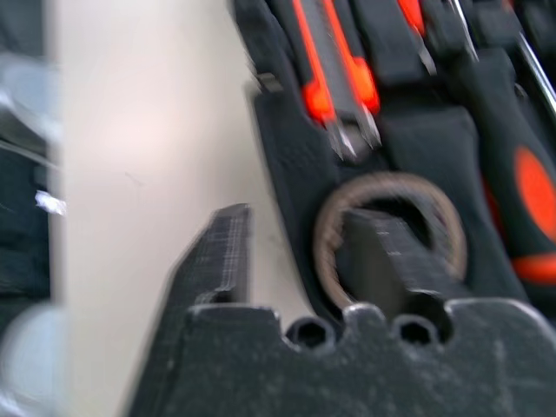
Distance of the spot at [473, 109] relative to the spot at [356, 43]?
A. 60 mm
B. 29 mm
A
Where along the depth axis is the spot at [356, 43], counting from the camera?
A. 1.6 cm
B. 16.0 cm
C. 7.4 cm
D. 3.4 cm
B
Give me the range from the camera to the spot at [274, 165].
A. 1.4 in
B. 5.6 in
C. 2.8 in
B
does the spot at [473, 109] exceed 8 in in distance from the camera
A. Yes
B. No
B
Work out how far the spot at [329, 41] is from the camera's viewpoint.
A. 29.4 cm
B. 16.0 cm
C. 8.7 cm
B
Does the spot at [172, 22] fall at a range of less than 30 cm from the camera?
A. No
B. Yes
B
